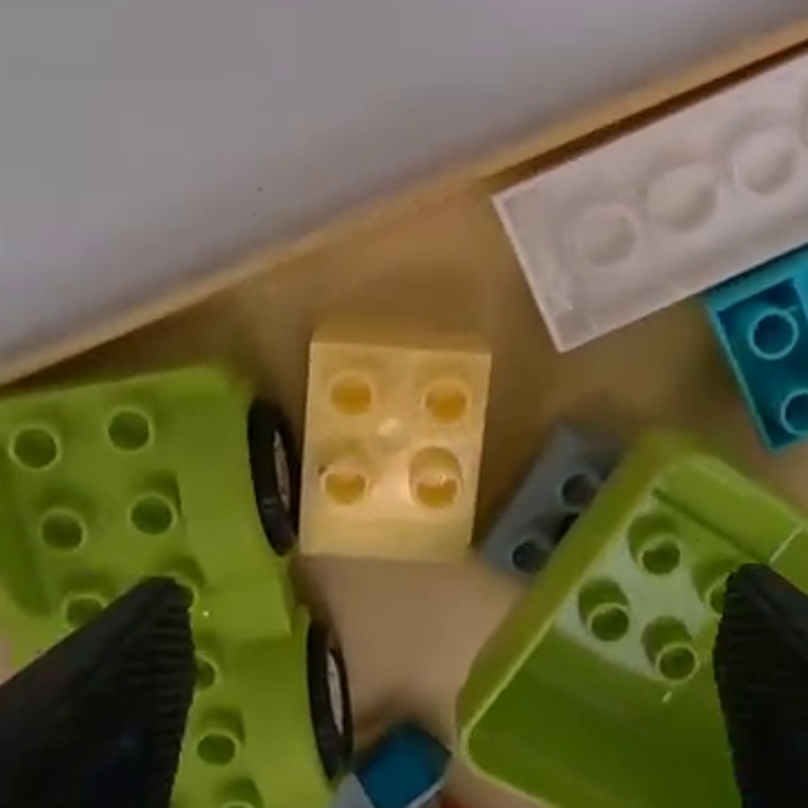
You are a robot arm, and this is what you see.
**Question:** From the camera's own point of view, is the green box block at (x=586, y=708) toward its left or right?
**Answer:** Right

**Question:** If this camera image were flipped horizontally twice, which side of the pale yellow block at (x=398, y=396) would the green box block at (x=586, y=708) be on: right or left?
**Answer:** Right

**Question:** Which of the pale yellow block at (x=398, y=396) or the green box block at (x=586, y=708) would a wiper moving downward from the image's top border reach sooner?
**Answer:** The pale yellow block

